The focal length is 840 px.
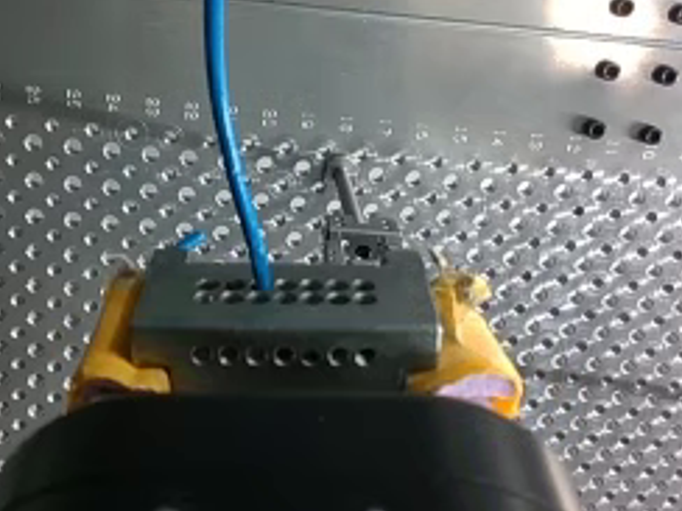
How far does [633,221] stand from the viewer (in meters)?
0.483

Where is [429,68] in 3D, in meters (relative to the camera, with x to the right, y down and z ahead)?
(0.046, -0.098, 0.447)

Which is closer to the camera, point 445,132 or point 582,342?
point 445,132

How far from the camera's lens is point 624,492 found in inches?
21.65

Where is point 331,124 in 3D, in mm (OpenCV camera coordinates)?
(-5, -71, 454)

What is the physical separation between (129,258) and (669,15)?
314 mm

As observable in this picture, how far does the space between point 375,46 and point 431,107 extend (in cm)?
4.5

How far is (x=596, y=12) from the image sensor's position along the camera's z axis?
43.9cm

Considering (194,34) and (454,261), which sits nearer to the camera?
(194,34)

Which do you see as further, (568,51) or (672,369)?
(672,369)

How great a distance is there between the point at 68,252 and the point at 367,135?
18.2cm

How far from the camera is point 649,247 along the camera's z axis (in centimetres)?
48.9

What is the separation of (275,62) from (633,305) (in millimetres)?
250

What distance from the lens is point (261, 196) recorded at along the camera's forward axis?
46.8cm

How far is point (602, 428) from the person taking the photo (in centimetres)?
53.1

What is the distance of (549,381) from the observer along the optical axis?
20.37 inches

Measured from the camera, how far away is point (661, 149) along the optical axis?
0.468 meters

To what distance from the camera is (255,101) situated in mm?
447

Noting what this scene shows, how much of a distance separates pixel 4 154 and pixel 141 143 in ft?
0.246

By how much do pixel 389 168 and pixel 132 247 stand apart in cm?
15.2

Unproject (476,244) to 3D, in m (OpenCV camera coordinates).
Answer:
(0.077, -0.006, 0.484)
